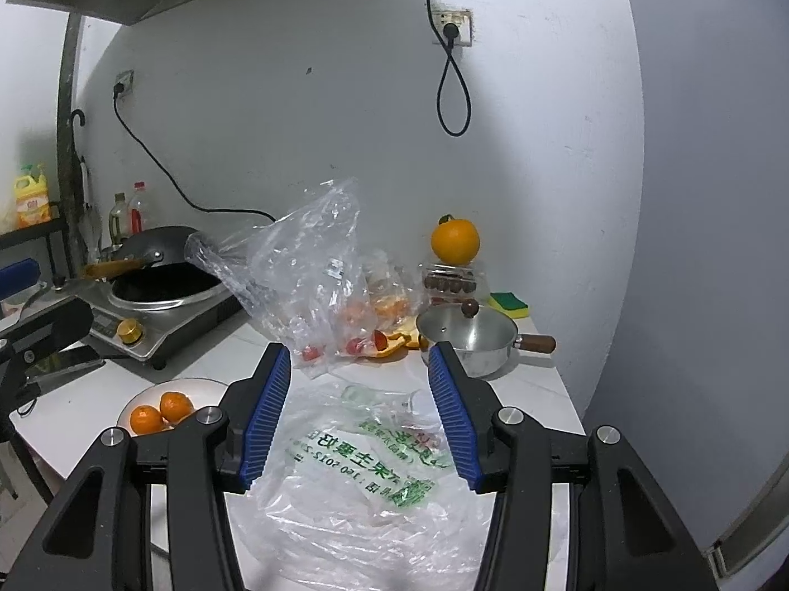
[request] Checking: how far is the large orange at (x=455, y=240) from the sponge at (x=508, y=303)?
[A] 4.1 in
[B] 8.6 in
[reply] [B] 8.6 in
[request] For my depth test, please say which of the flat printed plastic bag at (x=364, y=464) and the sponge at (x=508, y=303) is the farther object.
[A] the sponge
[B] the flat printed plastic bag
[reply] [A] the sponge
[request] What would you say the width of the large orange at (x=455, y=240) is?
[A] 1.1 in
[B] 3.8 in
[C] 2.0 in
[D] 0.6 in
[reply] [B] 3.8 in
[request] Looking at this photo, what's the depth of the large orange at (x=455, y=240)?
[A] 13.4 in
[B] 44.9 in
[C] 24.6 in
[reply] [C] 24.6 in
